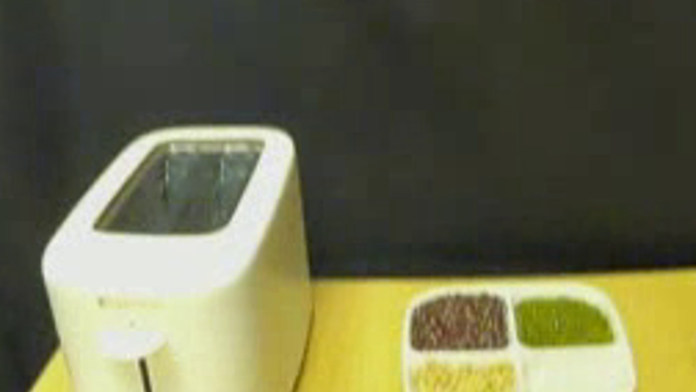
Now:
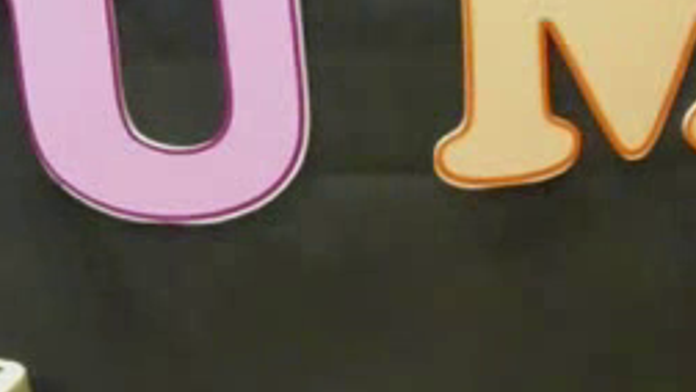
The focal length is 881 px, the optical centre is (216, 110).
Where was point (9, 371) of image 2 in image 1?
[275, 144]
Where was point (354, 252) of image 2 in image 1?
out of view
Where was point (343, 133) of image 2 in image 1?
out of view
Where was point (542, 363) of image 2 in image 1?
out of view
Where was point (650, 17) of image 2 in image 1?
out of view
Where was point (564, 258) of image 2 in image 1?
out of view
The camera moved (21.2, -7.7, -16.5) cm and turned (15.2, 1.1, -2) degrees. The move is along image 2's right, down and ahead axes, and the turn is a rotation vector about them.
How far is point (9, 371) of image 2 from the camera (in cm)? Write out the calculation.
Same point in image 1: (275, 144)
Lens distortion: too large to triangulate
Estimated depth ~ 75.0 cm
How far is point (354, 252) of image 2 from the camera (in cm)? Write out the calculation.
Same point in image 1: out of view, so can't triangulate
Estimated depth ~ 69.2 cm
